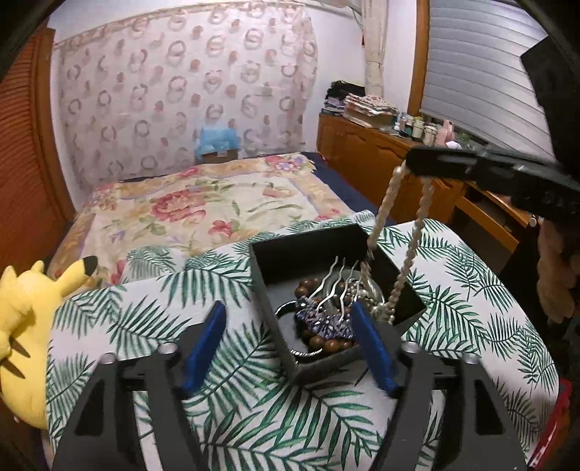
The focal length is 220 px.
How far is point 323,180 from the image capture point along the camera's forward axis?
3.762ft

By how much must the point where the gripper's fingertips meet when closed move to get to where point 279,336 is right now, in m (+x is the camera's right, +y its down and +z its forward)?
(-0.007, 0.031, 0.025)

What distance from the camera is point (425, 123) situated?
1.292 metres

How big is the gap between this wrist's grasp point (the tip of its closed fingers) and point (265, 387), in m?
0.093

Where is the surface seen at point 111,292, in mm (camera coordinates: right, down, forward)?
(-221, 58, 208)

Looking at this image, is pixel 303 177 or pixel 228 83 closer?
pixel 303 177

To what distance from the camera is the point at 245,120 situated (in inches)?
66.33

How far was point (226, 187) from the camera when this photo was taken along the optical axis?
3.348ft

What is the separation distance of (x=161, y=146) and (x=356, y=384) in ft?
6.557

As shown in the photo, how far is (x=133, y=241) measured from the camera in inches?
27.08

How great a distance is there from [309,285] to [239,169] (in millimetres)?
1101

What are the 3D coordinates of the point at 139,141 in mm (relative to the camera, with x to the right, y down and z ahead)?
(-1236, -867, 1380)

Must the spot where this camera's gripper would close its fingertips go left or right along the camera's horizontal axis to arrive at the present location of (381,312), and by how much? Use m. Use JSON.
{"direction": "right", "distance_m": 0.079}

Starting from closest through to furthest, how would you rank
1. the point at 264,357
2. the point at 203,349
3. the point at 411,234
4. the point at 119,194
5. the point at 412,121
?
the point at 203,349 < the point at 264,357 < the point at 411,234 < the point at 119,194 < the point at 412,121

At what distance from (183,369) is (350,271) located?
0.196 m

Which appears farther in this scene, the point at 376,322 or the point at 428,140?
the point at 428,140

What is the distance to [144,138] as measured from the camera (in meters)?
1.390

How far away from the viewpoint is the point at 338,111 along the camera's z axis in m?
1.701

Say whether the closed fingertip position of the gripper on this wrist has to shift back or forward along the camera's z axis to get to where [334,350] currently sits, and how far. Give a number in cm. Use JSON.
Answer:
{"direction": "forward", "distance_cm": 3.9}

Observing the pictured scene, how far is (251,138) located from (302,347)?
76.81 inches

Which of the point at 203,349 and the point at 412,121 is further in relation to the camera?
the point at 412,121

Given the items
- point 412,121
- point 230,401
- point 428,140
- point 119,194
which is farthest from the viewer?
point 412,121

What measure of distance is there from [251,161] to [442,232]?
1.141m

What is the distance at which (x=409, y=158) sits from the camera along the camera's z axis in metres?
0.111

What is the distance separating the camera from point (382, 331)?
0.084 meters

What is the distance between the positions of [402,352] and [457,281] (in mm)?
285

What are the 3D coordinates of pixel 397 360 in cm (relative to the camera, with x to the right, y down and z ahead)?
(3.9, 4.2, 6.7)
